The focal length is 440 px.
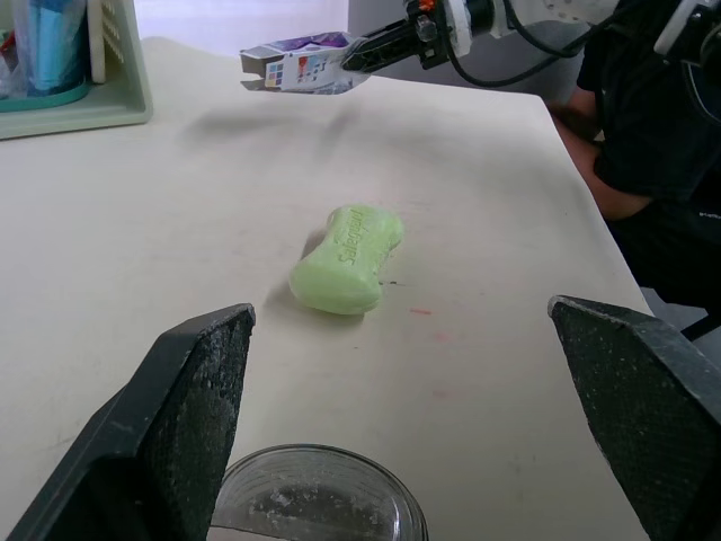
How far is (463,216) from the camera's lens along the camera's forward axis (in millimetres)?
321

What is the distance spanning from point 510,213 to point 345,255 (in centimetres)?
15.8

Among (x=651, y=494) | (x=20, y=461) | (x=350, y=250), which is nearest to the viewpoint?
(x=651, y=494)

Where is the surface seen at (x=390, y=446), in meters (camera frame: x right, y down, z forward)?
(0.010, 0.068, 0.175)

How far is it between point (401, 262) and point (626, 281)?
146 mm

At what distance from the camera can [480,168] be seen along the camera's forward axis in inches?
15.48

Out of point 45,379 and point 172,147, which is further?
point 172,147

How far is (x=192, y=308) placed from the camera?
0.748 feet

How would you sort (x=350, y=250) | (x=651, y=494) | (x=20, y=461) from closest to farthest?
(x=651, y=494) → (x=20, y=461) → (x=350, y=250)

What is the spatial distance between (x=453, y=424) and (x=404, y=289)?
0.09m

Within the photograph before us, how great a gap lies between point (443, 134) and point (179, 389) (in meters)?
0.43

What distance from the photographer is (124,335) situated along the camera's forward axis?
0.21m

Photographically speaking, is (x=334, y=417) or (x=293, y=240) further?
(x=293, y=240)

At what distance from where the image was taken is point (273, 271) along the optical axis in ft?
0.84

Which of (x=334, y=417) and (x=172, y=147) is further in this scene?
(x=172, y=147)

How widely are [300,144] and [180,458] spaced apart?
364 mm

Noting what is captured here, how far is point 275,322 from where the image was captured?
0.22 m

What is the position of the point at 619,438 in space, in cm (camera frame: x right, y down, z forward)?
(4.4, 2.8, 7.6)

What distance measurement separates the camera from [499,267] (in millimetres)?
277

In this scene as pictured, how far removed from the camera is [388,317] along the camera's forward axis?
23.2 cm

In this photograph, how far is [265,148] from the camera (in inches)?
15.22

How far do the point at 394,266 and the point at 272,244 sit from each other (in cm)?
7.8

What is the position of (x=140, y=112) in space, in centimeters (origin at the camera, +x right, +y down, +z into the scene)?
(-21.4, -15.6, 41.6)
